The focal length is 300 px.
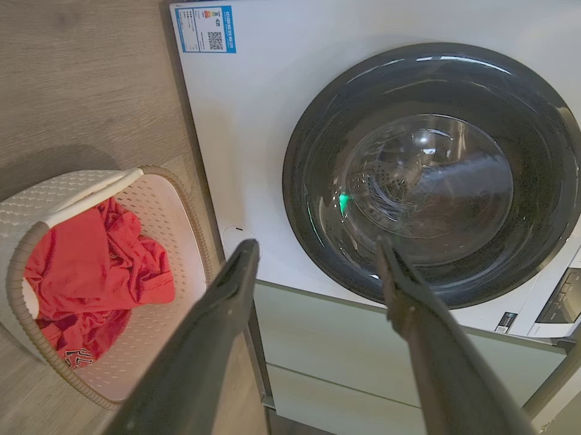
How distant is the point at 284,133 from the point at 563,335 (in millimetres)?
703

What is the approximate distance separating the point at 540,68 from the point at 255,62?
1.358ft

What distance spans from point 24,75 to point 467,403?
518mm

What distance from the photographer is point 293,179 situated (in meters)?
0.539

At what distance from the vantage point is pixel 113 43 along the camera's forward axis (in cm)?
46.4

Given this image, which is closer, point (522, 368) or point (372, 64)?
point (372, 64)

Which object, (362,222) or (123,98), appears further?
(362,222)

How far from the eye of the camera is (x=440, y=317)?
0.067 m

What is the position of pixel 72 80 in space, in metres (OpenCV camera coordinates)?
(-0.297, -0.189, 0.423)

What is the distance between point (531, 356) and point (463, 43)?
26.81 inches

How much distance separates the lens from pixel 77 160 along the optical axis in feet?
1.475

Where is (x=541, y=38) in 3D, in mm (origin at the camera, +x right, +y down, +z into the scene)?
(308, -222, 315)

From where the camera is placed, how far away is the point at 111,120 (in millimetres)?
486

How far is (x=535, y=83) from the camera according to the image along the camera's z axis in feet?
1.057

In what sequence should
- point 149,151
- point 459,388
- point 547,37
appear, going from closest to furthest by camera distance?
point 459,388, point 547,37, point 149,151

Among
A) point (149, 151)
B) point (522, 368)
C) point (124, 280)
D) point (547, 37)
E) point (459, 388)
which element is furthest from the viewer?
point (522, 368)

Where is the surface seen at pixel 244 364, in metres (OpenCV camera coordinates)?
(-0.163, 0.526, 1.094)

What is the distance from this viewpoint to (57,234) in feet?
1.247

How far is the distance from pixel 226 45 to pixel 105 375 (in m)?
0.538

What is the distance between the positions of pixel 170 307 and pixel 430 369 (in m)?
0.545

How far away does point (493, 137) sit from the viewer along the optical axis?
0.402 metres

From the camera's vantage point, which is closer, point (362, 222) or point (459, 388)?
point (459, 388)

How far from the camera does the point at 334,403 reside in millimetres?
1077
